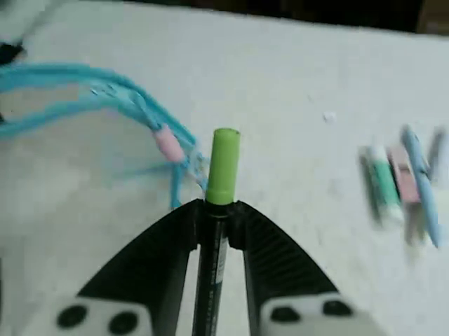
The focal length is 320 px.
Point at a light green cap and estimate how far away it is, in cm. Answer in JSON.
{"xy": [220, 190], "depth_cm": 12.8}
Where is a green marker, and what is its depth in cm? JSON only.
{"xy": [219, 204], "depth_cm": 13.0}
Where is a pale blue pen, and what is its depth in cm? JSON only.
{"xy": [410, 141], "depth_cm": 34.7}
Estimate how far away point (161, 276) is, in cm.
9.2
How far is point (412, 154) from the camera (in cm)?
34.0
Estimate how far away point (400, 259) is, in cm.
29.3
